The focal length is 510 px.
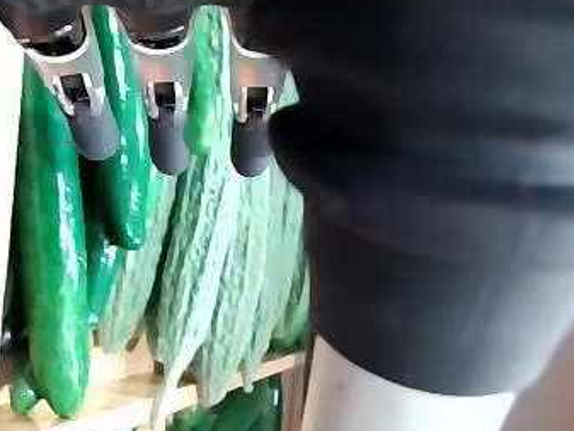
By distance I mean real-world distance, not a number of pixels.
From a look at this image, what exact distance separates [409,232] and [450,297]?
0.011 meters

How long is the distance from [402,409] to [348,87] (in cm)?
5.2

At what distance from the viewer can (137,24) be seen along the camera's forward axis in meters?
0.129

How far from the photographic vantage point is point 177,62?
5.79 inches

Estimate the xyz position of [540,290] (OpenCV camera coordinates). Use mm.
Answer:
(31, 10, 67)

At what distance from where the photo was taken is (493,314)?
66 mm

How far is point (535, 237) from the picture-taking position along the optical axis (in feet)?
0.198

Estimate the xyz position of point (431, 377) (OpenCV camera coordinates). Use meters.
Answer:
(0.021, 0.023, 0.075)

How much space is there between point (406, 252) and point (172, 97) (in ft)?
0.389

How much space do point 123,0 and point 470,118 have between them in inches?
2.83

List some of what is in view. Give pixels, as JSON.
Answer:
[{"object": "cucumbers", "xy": [51, 261]}]

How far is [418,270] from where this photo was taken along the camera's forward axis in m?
0.059

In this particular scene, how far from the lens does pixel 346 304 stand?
71mm

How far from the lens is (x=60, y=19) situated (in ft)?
0.350

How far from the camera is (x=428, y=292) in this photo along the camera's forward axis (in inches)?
2.38
